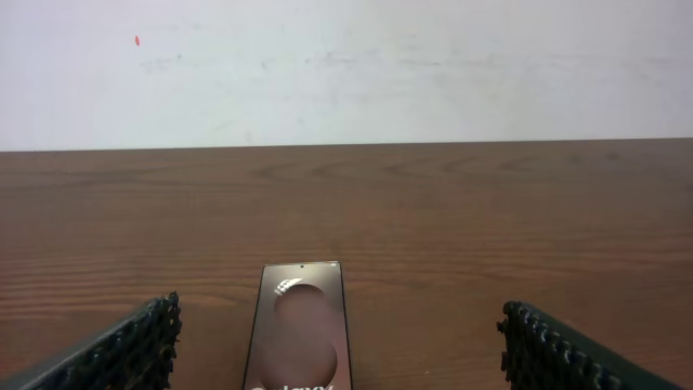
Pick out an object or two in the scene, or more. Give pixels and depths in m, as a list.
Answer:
- phone [300, 333]: 0.290 m

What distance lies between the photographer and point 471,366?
0.884 ft

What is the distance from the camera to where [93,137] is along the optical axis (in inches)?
22.13

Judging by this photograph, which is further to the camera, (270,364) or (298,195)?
(298,195)

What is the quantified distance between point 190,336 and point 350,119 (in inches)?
17.07

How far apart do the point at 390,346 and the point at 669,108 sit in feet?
2.66

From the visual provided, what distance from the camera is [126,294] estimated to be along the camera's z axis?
315mm

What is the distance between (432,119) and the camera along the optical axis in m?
0.64

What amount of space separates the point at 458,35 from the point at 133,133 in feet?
1.82

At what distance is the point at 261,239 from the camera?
1.278 ft

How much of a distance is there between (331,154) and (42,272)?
0.40 meters

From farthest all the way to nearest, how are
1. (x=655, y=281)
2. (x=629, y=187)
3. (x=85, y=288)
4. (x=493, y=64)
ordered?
(x=493, y=64), (x=629, y=187), (x=655, y=281), (x=85, y=288)

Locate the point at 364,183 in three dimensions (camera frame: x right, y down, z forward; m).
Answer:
(0.022, -0.017, 0.509)

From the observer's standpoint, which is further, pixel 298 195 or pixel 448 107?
pixel 448 107

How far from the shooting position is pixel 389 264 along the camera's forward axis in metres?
0.36

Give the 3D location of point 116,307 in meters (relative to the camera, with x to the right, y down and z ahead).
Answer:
(-0.202, 0.097, 0.303)

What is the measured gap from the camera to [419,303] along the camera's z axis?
321 mm

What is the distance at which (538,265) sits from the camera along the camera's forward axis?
0.37 metres
